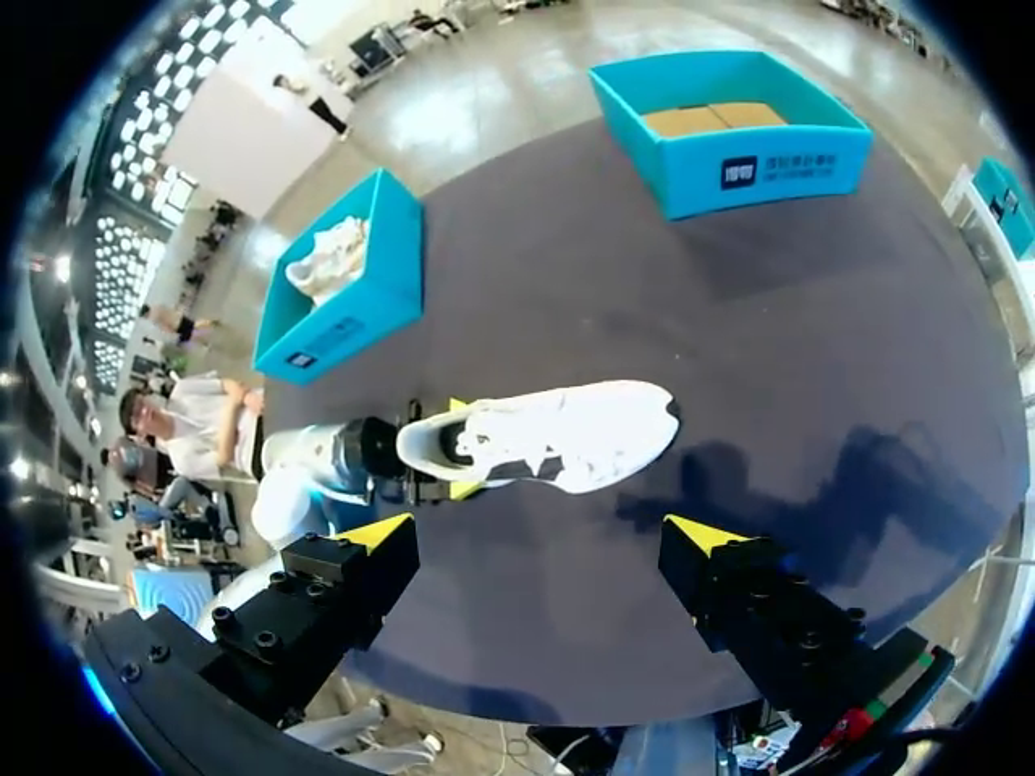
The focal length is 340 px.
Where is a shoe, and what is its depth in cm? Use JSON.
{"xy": [558, 442], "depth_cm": 31.3}
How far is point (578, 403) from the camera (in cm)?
31.4
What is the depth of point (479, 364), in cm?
45.8
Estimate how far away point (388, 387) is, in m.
0.513
